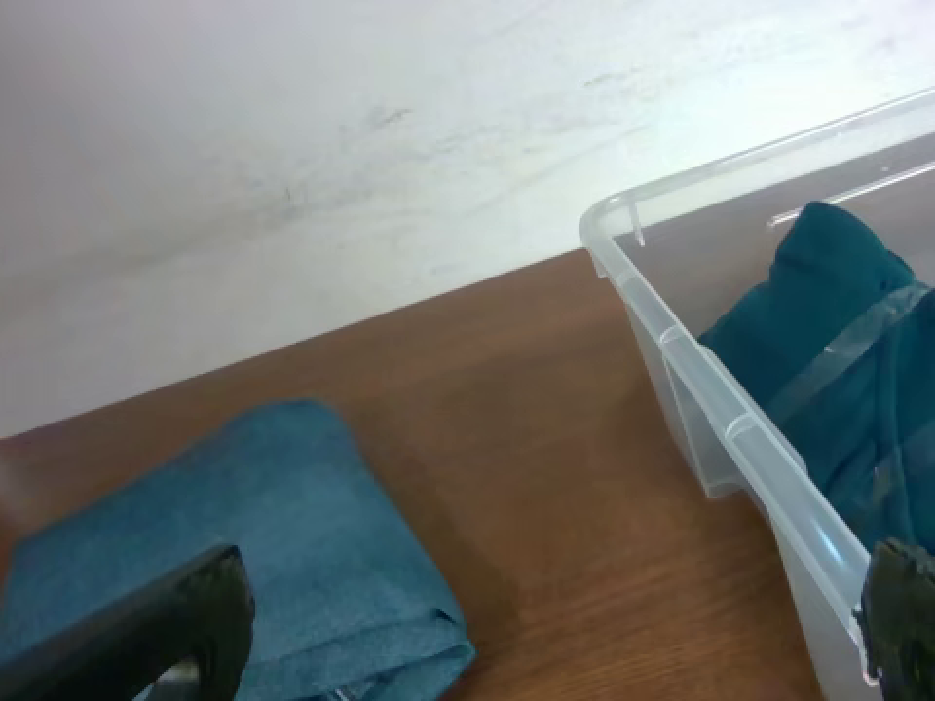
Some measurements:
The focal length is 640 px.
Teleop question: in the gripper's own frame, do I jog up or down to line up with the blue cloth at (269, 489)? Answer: down
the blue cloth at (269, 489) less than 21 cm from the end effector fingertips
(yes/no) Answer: no
